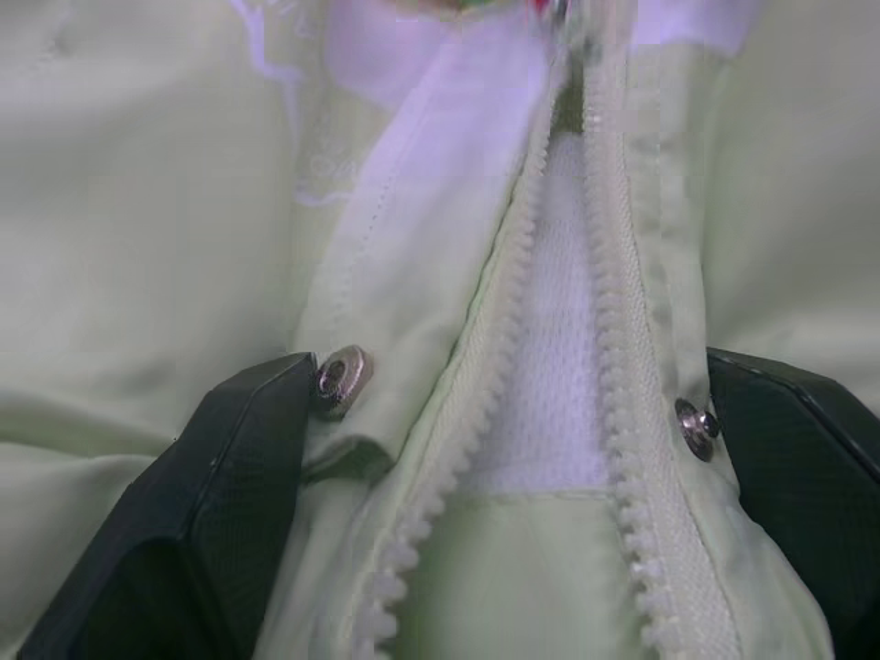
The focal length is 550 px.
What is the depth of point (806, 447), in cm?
7.1
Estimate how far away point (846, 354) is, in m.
0.091
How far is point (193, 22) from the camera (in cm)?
10.8
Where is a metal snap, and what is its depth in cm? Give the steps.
Location: (344, 374)
Endpoints: (318, 413), (360, 349)
Size in pixels = √((360 − 318)² + (413 − 349)²) = 77 px
Actual size ≈ 1.2 cm
Distance from the camera = focal length × actual size / size in pixels = 550 × 1.2 / 77 = 8.6 cm
